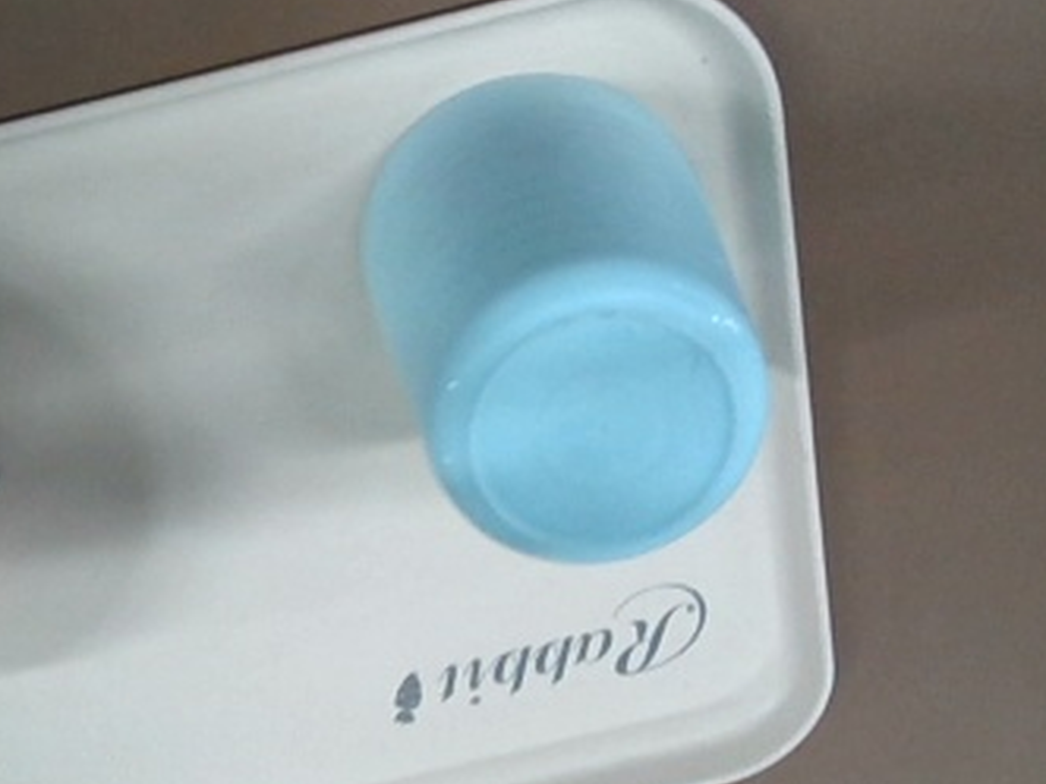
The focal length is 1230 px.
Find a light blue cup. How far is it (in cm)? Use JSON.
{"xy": [549, 281], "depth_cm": 19.0}
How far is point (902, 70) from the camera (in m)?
0.263
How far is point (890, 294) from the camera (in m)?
0.288
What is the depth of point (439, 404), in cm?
19.5
